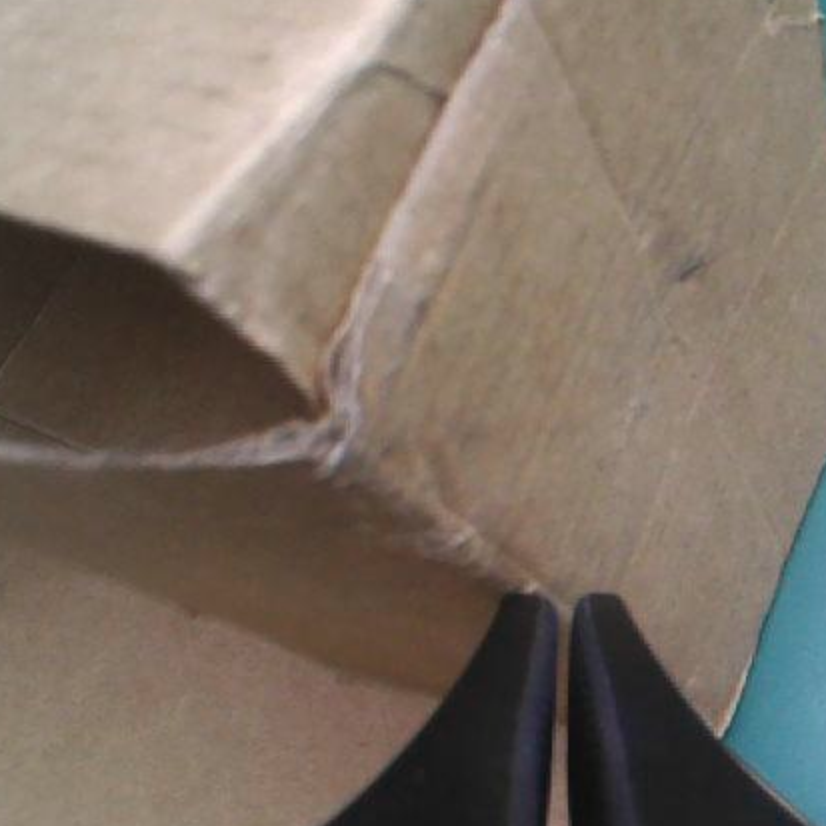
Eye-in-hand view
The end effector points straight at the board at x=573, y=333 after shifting 0.1 inches right and 1.6 inches up.
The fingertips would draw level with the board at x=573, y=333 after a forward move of 0.4 inches.
